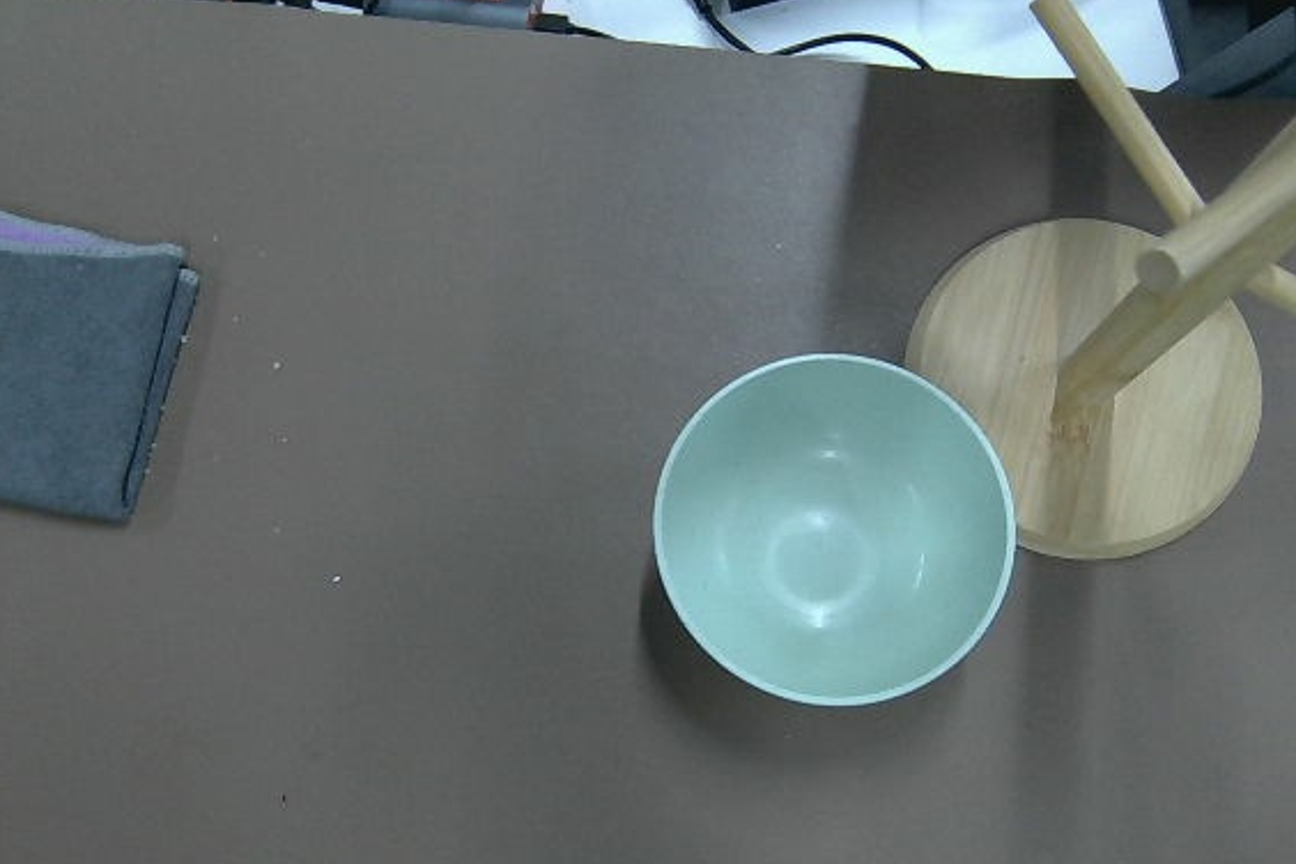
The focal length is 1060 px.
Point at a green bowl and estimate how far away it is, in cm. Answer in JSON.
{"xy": [835, 513], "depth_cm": 44.4}
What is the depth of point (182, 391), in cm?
47.6
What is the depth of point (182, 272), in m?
0.479
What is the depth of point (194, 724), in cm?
44.6
